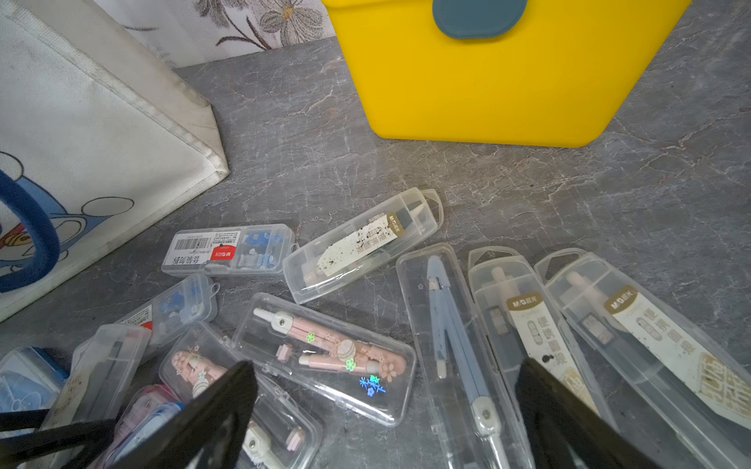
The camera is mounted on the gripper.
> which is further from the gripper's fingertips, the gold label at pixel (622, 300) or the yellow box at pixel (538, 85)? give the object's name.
The yellow box
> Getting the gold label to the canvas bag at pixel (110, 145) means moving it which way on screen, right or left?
Left
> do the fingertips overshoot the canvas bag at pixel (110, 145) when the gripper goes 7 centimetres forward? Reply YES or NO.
NO
